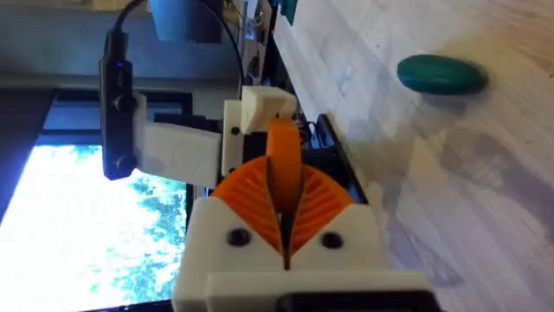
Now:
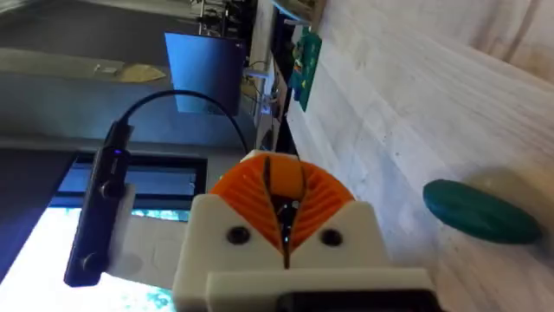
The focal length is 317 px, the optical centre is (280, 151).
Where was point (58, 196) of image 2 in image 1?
[44, 134]
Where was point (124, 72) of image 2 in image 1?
[93, 1]
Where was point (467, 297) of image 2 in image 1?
[427, 148]
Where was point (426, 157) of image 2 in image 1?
[401, 42]
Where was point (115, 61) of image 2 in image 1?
out of view
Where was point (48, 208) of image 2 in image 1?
[35, 147]
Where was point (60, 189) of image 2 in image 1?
[45, 127]
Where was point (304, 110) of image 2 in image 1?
[291, 24]
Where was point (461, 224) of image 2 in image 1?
[424, 84]
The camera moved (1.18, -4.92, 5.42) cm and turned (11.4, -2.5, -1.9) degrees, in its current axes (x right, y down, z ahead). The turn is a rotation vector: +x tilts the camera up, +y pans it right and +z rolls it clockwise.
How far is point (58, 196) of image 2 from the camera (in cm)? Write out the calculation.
In image 1: (44, 134)
Lens distortion: small
Corrected for the turn = (44, 134) rotated by (-11.4, 2.5, 1.9) degrees = (63, 190)
Disparity in y = 190 − 196 = -6 px, too small to triangulate
Depth by eye ≈ 292.0 cm
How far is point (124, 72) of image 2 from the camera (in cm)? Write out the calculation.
In image 1: (93, 1)
Lens distortion: small
Corrected for the turn = (93, 1) rotated by (-11.4, 2.5, 1.9) degrees = (127, 70)
Disparity in x = 127 − 124 = 3 px, too small to triangulate
Depth by eye ≈ 284.3 cm
